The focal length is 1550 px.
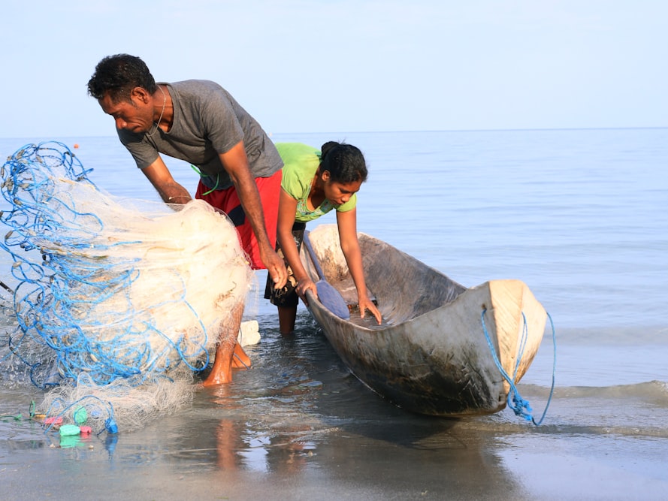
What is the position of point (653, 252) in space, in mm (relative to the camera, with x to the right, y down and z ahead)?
(3720, 26, 18033)

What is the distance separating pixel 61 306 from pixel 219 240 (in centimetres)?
83

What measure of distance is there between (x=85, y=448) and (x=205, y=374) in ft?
7.98

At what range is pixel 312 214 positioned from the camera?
918cm

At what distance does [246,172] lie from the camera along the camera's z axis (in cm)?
727

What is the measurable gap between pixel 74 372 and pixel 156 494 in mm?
1780

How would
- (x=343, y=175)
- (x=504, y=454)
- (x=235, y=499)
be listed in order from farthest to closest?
(x=343, y=175), (x=504, y=454), (x=235, y=499)

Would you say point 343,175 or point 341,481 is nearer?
point 341,481

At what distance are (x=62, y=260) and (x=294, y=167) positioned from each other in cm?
200

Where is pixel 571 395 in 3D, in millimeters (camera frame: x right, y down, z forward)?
(1257, 768, 8199)

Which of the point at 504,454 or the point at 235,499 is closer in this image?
the point at 235,499

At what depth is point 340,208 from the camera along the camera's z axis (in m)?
8.84

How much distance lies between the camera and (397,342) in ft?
20.4

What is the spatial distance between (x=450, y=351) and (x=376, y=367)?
44.0 inches

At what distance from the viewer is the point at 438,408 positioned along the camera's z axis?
21.7ft

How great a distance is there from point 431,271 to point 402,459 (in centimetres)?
364

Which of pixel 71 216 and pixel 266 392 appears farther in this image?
pixel 266 392

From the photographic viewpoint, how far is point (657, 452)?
6304 millimetres

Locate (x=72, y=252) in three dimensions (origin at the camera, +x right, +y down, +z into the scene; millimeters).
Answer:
(-1115, 6, 6613)

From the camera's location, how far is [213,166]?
8.18 metres

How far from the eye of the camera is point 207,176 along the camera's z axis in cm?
851

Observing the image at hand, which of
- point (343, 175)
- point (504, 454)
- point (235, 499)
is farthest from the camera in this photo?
point (343, 175)

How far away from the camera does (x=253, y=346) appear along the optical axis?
10.2 meters
